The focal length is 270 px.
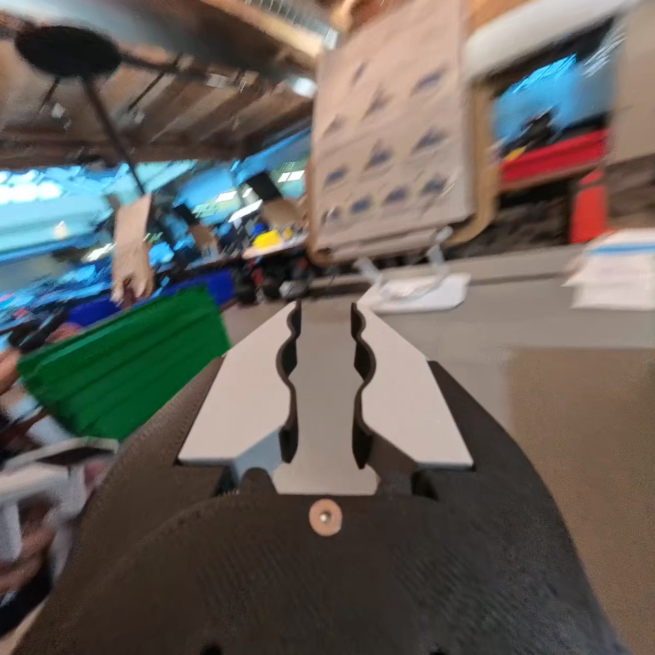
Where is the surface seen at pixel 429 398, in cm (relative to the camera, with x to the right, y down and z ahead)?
(2.9, 2.0, 7.9)

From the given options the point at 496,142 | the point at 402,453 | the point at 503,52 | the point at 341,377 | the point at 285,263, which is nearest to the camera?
the point at 402,453

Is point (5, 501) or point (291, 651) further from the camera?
point (5, 501)

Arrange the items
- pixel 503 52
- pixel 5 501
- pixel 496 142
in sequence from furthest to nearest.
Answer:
pixel 503 52
pixel 496 142
pixel 5 501

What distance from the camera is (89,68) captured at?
1.354 meters

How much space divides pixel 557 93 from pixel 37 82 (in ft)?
26.919

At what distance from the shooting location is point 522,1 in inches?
171.35

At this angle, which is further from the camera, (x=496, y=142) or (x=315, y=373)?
(x=496, y=142)

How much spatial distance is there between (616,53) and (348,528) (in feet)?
26.235

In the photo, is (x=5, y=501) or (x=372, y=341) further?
(x=5, y=501)

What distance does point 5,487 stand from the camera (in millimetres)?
183

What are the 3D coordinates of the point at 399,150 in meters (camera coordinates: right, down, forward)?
(0.121, -0.298, 0.463)

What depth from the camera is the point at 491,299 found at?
48.7 cm

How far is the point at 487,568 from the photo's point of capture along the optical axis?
4.4cm

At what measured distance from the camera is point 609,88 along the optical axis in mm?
4758

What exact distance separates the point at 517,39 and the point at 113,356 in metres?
7.374

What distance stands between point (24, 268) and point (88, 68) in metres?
5.399

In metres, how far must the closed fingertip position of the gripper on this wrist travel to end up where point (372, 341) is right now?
0.057

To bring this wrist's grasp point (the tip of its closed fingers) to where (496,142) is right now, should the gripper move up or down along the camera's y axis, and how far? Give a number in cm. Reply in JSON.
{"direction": "up", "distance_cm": 122.2}

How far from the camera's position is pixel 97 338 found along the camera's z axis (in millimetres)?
387

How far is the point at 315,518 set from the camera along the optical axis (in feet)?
0.167

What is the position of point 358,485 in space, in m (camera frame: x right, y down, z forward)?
(0.028, 0.142, 0.247)

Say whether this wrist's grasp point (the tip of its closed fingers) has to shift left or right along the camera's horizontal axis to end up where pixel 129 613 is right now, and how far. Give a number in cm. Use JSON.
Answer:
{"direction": "left", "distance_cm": 2.8}

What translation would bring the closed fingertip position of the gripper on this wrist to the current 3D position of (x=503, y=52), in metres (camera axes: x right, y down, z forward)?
(3.076, -4.782, 4.644)

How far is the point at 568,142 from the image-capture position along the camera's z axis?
1.304 metres

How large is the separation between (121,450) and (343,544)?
1.583 feet

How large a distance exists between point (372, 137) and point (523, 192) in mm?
1493
